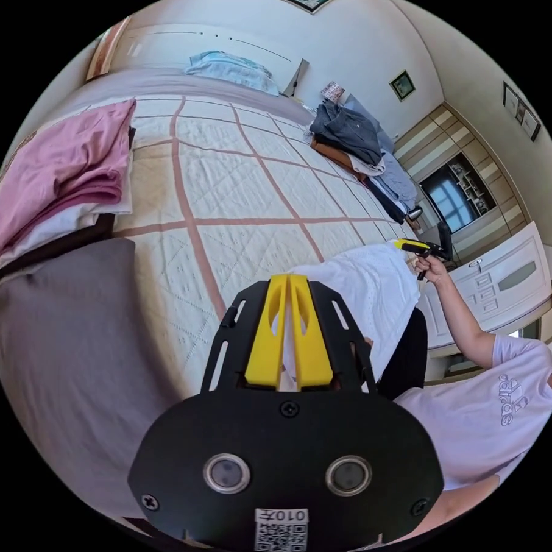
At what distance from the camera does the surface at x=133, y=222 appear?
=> approximately 18.5 cm
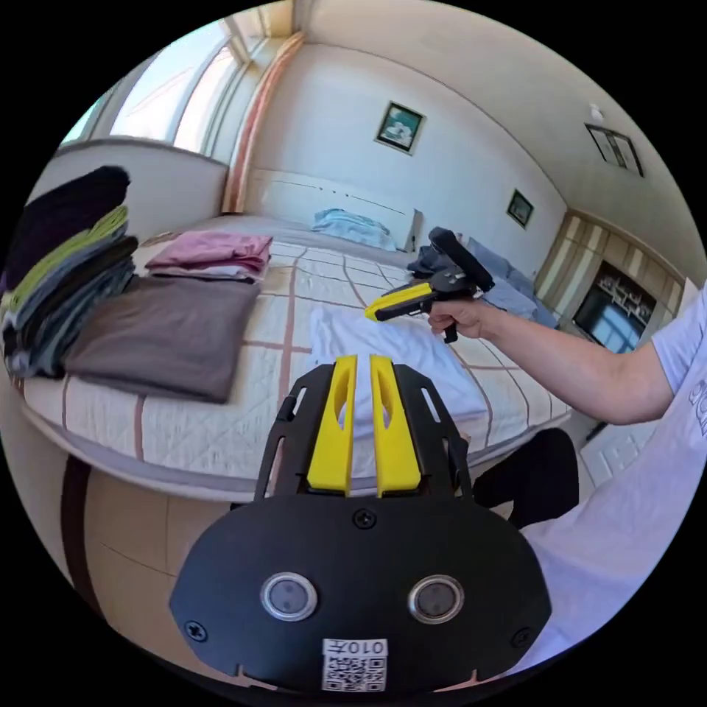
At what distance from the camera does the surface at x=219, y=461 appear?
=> approximately 19.8 cm
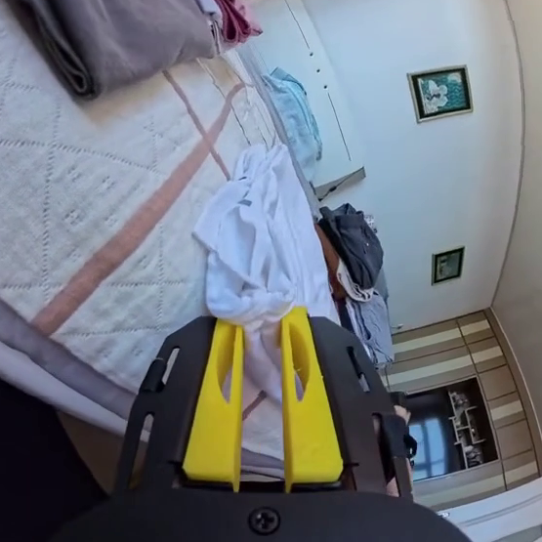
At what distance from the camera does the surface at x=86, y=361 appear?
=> approximately 14.4 cm
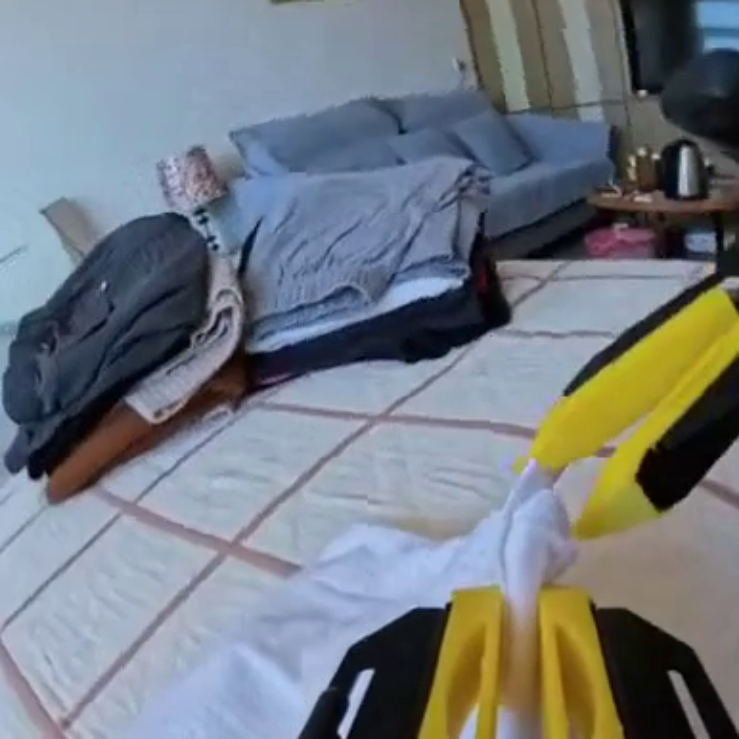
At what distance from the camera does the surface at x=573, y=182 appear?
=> approximately 285.3 cm
